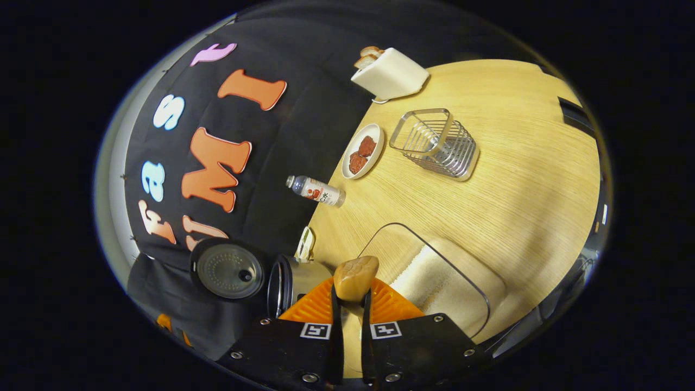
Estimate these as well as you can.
distant one of the rice cooker at (293, 277), the spot at pixel (366, 266): rice cooker at (293, 277)
camera range to the wooden spoon at (355, 278) (centimetres): 10.0
the small bottle at (315, 191) ↔ the white toaster at (388, 73) distance (centimetres): 41.1
sensor-to-white toaster at (388, 73) distance (centimetres): 30.5
the spot at pixel (286, 82)-the spot at pixel (236, 297) closer to camera: spot at pixel (236, 297)
farther of the spot at pixel (448, 232) and the small bottle at (315, 191): small bottle at (315, 191)
farthest of the spot at pixel (327, 128) and the spot at pixel (371, 174): spot at pixel (327, 128)
